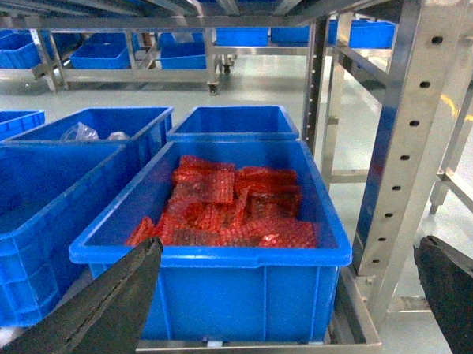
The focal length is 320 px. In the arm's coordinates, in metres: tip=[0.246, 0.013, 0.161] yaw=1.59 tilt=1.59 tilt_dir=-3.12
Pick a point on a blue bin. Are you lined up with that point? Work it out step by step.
Blue bin: at (218, 281)
Spot straight below the gripper: below the image
Gap right in the image ≈ -0.062 m
Gap up in the image ≈ 0.204 m
Image right, in the arm's axes = (cos(yaw), sin(yaw)) = (cos(1.59), sin(1.59)) = (-0.019, 1.000)
Image up, in the arm's axes = (-sin(yaw), cos(yaw)) = (-1.000, -0.019)
Move = gap right · image right + gap up · image up = -0.062 · (-0.019, 1.000) + 0.204 · (-1.000, -0.019) = (-0.203, -0.066) m
New position = tip + move = (0.246, 0.013) + (-0.203, -0.066) = (0.043, -0.053) m
Length of the move = √((-0.203)² + (-0.066)²) = 0.213 m
Lined up (within 0.02 m)? 0.213 ≥ 0.02, so no
